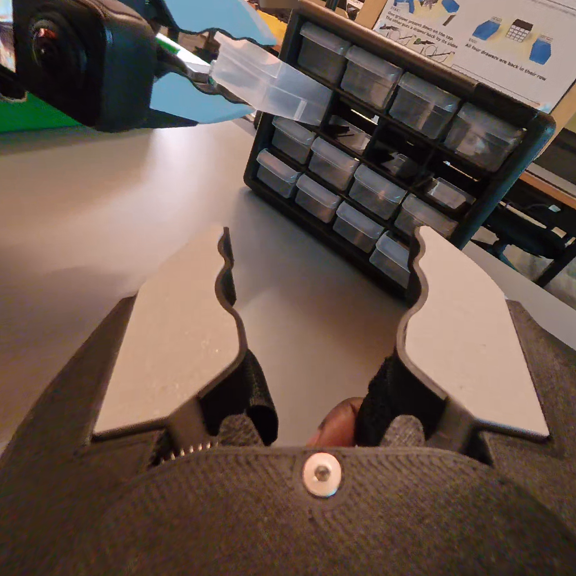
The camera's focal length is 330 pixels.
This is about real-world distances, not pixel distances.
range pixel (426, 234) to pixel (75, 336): 21.2 cm
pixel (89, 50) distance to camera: 10.6 cm
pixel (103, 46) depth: 10.4 cm
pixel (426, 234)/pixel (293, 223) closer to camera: Pixel (426, 234)
